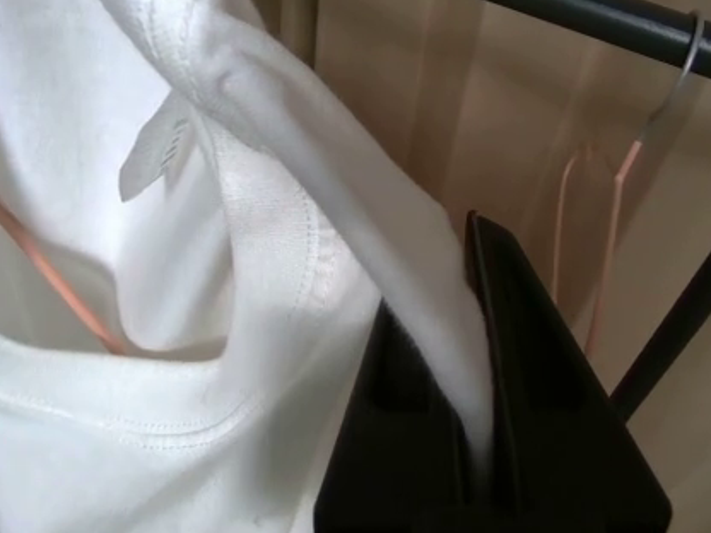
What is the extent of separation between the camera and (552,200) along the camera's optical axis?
61.1 cm

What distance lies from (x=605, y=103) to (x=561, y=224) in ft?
0.50

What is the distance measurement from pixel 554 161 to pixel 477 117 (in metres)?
0.10

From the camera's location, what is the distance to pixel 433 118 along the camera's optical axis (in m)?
0.63

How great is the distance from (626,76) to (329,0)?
0.33 meters

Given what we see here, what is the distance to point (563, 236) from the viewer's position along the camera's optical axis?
616 mm

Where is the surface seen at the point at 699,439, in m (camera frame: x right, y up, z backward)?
(0.446, -0.226, -0.662)

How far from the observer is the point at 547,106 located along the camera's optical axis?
546mm

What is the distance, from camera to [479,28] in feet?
1.73

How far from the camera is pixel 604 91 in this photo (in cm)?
50.3

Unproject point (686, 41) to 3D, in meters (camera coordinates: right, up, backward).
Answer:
(0.140, 0.095, -0.215)

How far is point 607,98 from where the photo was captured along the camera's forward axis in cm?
50.5

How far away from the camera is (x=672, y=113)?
18.56 inches

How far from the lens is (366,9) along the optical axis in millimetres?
593

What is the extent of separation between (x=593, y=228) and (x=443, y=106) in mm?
219

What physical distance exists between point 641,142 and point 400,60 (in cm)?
27.8

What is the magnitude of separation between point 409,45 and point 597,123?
221 millimetres

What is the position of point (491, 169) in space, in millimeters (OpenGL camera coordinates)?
(160, 113, -627)
